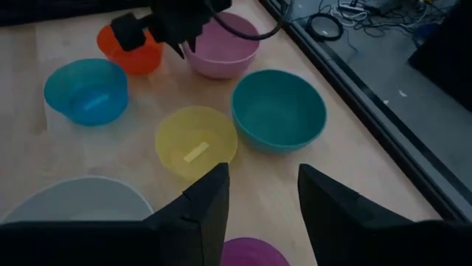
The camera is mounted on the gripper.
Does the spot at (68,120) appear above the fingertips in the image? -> yes
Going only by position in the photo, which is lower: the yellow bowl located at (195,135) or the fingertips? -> the fingertips
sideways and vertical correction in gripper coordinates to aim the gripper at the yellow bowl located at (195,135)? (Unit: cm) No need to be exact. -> left 8 and down 9
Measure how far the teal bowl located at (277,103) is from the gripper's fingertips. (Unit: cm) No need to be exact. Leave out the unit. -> 33
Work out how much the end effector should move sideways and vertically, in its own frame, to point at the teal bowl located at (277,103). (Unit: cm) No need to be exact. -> right 6 and down 4
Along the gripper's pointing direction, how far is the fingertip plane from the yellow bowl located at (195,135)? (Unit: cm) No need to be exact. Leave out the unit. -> 28
